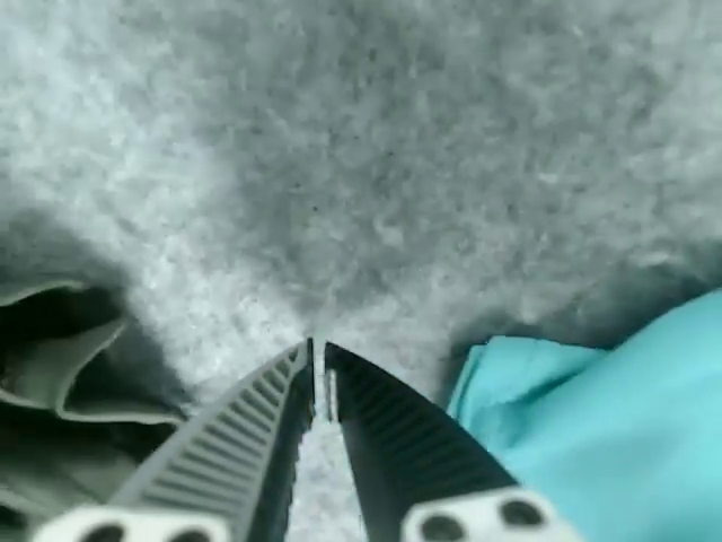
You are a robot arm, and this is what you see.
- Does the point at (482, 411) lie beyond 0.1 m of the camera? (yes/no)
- yes
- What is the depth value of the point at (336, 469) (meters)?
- 0.165 m
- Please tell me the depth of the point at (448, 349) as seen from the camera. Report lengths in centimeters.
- 15.9 cm
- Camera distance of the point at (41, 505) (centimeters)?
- 12.5 cm
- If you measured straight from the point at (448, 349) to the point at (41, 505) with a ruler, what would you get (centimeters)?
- 11.6 cm
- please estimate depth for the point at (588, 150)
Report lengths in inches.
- 5.0 in
